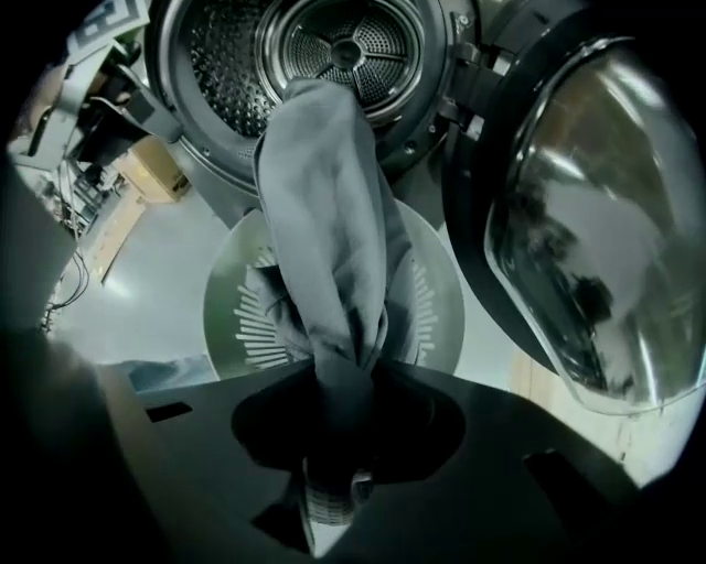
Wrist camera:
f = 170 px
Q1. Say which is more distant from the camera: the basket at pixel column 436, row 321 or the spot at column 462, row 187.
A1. I think the basket at pixel column 436, row 321.

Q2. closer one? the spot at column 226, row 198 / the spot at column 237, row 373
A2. Looks like the spot at column 237, row 373.

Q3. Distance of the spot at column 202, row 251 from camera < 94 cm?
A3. Yes

